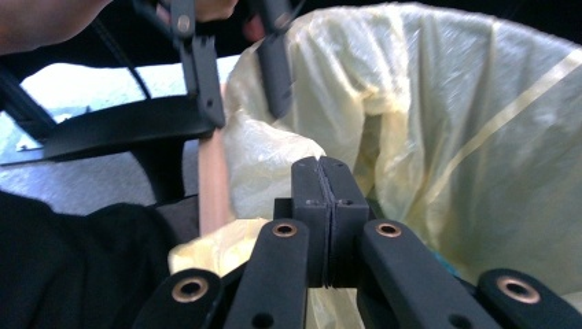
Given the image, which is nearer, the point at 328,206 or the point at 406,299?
the point at 406,299

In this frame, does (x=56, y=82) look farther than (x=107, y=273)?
Yes

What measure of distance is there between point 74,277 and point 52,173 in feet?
3.63

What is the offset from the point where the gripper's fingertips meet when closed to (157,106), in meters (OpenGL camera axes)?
(-0.238, 0.106, -0.399)

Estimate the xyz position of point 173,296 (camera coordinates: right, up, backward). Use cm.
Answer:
(-2.2, -2.5, -5.6)

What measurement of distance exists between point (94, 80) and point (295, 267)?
66.65 inches

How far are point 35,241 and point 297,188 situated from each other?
380mm

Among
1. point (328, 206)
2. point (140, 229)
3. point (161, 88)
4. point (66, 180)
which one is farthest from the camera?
point (161, 88)

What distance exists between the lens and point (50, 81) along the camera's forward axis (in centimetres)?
139.9

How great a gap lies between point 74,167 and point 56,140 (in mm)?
872

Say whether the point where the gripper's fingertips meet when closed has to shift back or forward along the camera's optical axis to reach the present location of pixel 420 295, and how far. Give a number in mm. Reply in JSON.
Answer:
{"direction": "back", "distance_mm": 58}

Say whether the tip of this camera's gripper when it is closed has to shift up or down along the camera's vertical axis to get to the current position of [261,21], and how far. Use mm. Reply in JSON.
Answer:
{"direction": "up", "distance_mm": 83}

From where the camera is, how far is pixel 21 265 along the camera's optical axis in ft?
0.99

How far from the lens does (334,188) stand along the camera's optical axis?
0.09 meters

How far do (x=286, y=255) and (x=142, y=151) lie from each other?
0.50 metres

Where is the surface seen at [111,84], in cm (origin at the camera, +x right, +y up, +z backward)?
(-84.0, 37.6, -139.5)

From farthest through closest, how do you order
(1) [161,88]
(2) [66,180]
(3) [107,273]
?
(1) [161,88] > (2) [66,180] > (3) [107,273]

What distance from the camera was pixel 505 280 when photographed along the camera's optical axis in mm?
59

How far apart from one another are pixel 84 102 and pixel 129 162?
398 mm

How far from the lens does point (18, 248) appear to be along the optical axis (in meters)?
0.31

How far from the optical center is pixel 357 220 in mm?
84

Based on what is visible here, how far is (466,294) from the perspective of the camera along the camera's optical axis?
0.180 ft

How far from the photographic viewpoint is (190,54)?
0.12 metres

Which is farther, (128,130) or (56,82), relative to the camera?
(56,82)

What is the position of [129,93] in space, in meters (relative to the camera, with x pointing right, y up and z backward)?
(-0.736, 0.322, -1.359)

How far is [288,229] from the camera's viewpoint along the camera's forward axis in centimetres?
7.6

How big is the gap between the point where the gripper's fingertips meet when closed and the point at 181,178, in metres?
0.51
